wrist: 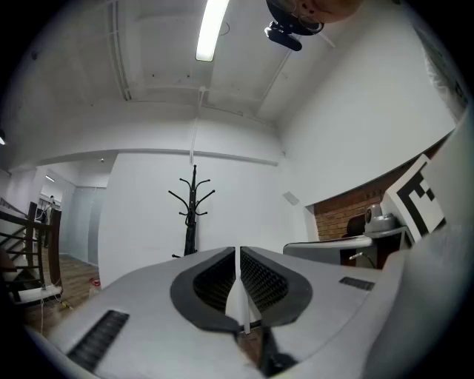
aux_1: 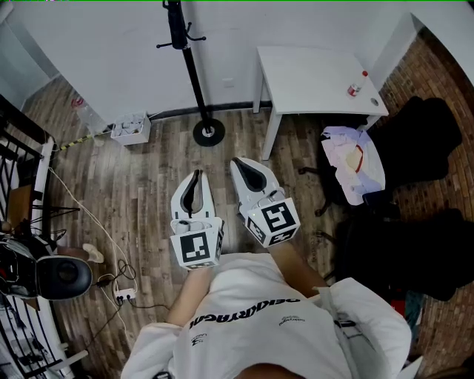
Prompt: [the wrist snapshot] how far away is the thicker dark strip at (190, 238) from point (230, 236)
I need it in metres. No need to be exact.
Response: 0.5 metres

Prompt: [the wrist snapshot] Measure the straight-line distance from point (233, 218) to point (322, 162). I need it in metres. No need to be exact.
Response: 1.3 metres

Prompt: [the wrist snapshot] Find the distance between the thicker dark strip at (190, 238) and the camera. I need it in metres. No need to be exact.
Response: 0.7 metres

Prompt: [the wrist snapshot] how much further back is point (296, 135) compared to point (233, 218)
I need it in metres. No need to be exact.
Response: 0.4 metres

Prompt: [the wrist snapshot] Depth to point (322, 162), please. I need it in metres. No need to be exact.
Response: 1.2 metres

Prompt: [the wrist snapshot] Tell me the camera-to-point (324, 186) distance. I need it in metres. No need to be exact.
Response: 1.1 metres

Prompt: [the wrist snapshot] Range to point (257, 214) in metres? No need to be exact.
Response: 1.3 metres

